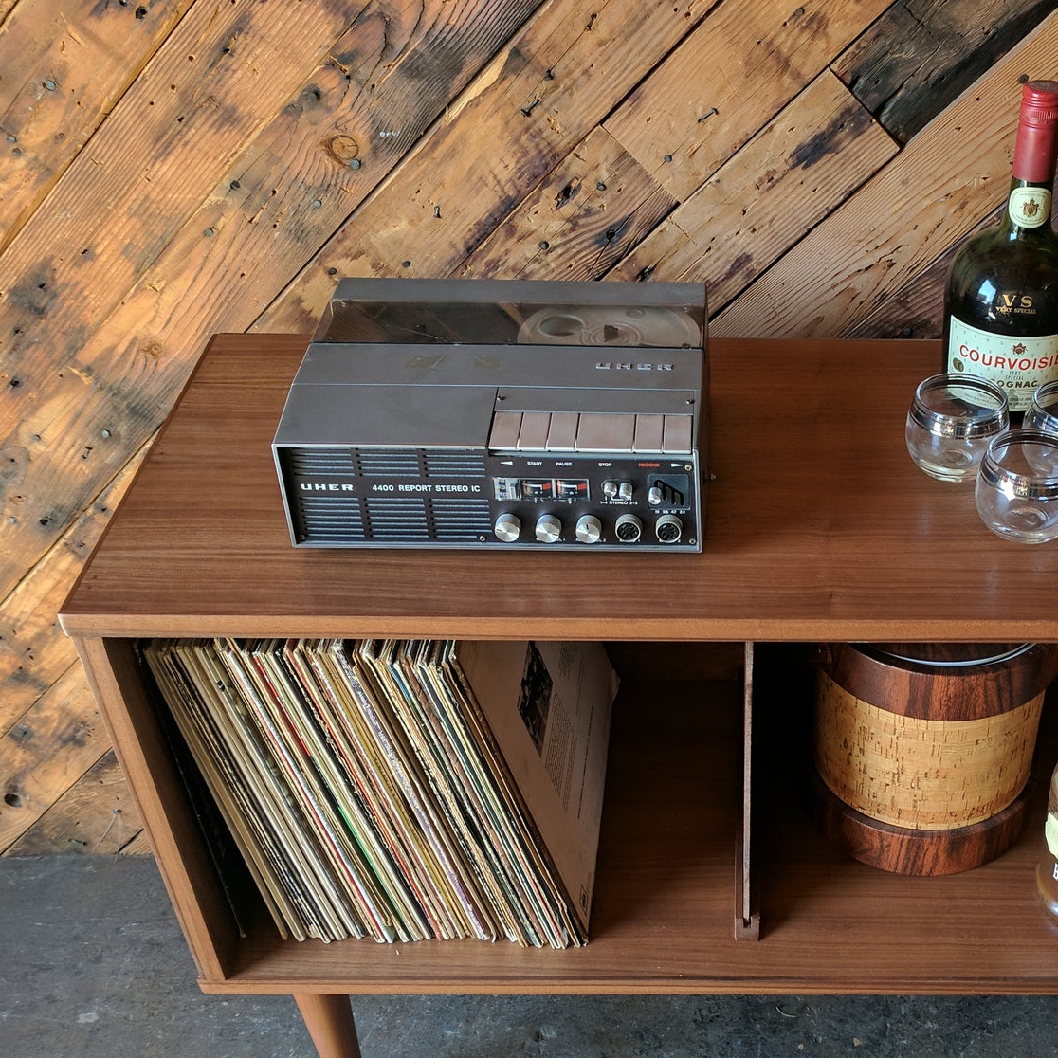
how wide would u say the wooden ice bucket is Close to 0.20 meters.
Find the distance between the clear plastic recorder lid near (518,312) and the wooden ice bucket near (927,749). 0.44 meters
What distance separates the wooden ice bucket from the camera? 1.32 meters, roughly.
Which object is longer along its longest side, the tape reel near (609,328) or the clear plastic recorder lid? The clear plastic recorder lid, at its longest.
